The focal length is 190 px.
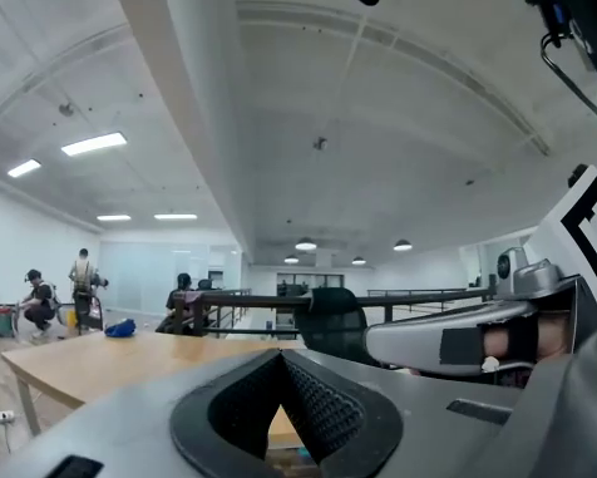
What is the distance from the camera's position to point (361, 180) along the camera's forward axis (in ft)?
12.670

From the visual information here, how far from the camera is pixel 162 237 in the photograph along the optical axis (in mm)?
4872

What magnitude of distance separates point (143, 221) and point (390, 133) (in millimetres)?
6655

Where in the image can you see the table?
(97, 363)

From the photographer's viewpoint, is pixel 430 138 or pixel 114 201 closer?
pixel 430 138

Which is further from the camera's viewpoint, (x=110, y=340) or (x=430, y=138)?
(x=430, y=138)

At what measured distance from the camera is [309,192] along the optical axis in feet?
14.120

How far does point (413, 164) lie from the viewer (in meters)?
3.338

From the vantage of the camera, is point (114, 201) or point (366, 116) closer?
point (366, 116)

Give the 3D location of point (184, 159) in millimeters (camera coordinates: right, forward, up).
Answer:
(-2291, 3380, 1694)

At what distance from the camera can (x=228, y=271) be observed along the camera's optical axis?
542.3cm

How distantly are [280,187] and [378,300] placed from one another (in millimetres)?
3367

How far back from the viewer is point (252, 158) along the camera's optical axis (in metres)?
3.316

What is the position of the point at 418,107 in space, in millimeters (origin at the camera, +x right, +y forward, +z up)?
(1744, 2261, 1896)

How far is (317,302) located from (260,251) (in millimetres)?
5418

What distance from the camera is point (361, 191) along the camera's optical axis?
13.821 ft

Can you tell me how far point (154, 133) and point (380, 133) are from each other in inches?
148.89

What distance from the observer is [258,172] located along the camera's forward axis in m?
3.675
